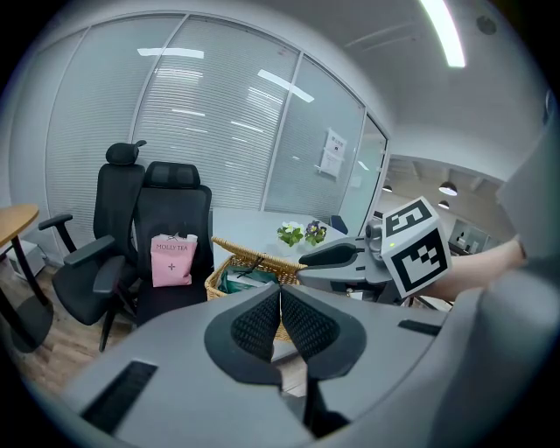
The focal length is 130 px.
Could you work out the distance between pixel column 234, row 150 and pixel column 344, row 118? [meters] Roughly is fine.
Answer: Best guess: 1.34 meters.
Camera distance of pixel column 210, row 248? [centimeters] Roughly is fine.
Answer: 82 centimeters.
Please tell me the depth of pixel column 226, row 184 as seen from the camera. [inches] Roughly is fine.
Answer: It's about 38 inches away.
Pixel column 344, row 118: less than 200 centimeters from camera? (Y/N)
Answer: Y
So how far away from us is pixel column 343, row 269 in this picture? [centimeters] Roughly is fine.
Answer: Approximately 15 centimeters.
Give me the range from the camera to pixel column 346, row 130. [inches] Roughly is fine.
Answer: I'd estimate 51 inches.
